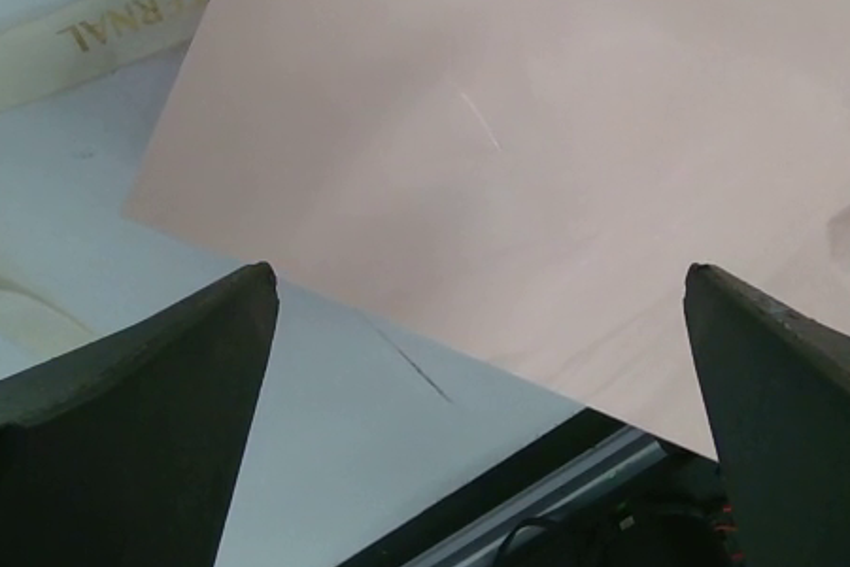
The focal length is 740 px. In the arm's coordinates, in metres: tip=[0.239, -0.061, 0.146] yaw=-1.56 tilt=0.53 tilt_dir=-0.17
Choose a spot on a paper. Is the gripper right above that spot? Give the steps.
Paper: pixel (584, 14)
Spot straight below the gripper: (444, 124)
Offset right in the picture ≈ 0.047 m
Offset up in the picture ≈ 0.037 m
Picture right, in the arm's axes = (cos(yaw), sin(yaw)) = (cos(-1.56), sin(-1.56)) = (0.011, -1.000)
Picture up, in the arm's axes = (-sin(yaw), cos(yaw)) = (1.000, 0.011)
Move = offset right * picture right + offset up * picture up = 0.047 * (0.011, -1.000) + 0.037 * (1.000, 0.011) = (0.038, -0.047) m
Target = tip + move = (0.239, -0.061) + (0.038, -0.047) = (0.277, -0.108) m
Distance to move = sqrt(0.038^2 + (-0.047)^2) = 0.060 m
Lined up (within 0.02 m)? 0.060 >= 0.02, so no
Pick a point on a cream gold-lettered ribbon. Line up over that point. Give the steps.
Cream gold-lettered ribbon: pixel (148, 14)
Spot straight below the gripper: (444, 124)
Offset right in the picture ≈ -0.095 m
Offset up in the picture ≈ 0.040 m
Picture right, in the arm's axes = (cos(yaw), sin(yaw)) = (cos(-1.56), sin(-1.56)) = (0.011, -1.000)
Picture up, in the arm's axes = (-sin(yaw), cos(yaw)) = (1.000, 0.011)
Move = offset right * picture right + offset up * picture up = -0.095 * (0.011, -1.000) + 0.040 * (1.000, 0.011) = (0.039, 0.095) m
Target = tip + move = (0.239, -0.061) + (0.039, 0.095) = (0.278, 0.034) m
Distance to move = sqrt(0.039^2 + 0.095^2) = 0.103 m
Lined up to begin with (within 0.02 m)? 0.103 >= 0.02, so no
